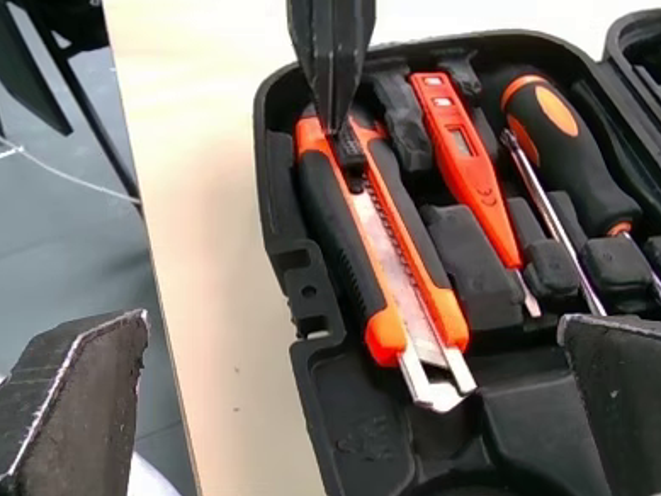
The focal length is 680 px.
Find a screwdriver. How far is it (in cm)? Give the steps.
Pixel: (464, 162)
Endpoints: (459, 201), (499, 185)
Apparent span = sqrt((499 - 459)^2 + (201 - 185)^2) = 43 px
True span ≈ 1.5 cm
Distance = focal length * true span / apparent span = 680 * 1.5 / 43 = 23.7 cm
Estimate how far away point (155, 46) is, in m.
0.339
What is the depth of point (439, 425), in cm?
18.9
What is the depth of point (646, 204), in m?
0.235
